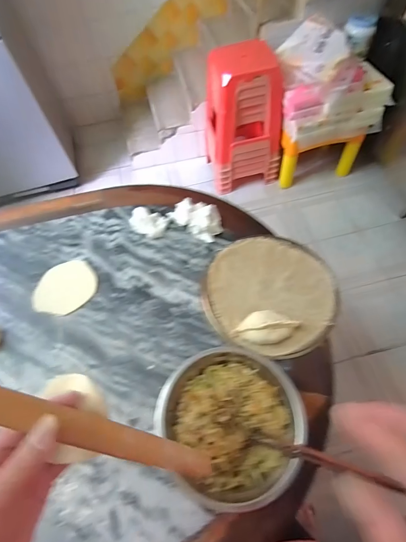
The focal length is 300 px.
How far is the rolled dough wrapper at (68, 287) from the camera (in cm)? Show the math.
Edge pixels: (34, 288), (97, 288)
Real size ≈ 13.6 cm
Size in pixels = 97 - 34 = 63 px
Depth = focal length × real size / size in pixels = 300 × 13.6 / 63 = 64.8 cm
